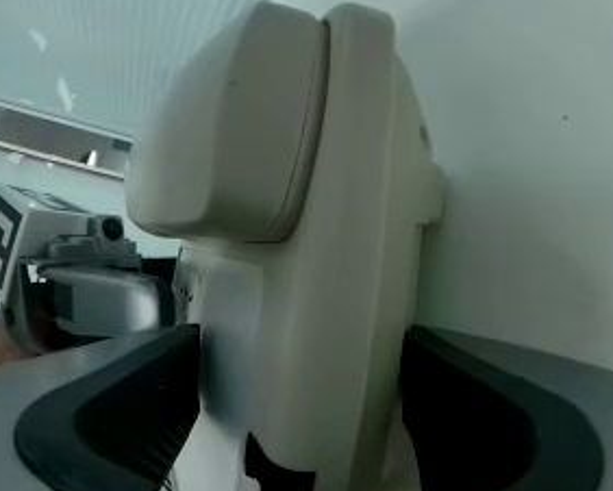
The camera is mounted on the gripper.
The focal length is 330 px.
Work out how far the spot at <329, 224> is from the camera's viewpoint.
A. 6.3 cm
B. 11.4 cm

A

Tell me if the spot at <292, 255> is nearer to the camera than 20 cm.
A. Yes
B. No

A

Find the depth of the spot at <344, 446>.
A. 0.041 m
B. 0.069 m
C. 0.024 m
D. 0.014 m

B

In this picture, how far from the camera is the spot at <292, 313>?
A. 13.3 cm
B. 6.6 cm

B

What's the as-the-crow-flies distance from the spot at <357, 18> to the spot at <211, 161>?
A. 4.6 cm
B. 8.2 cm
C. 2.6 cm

A

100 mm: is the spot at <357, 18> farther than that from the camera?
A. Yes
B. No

B

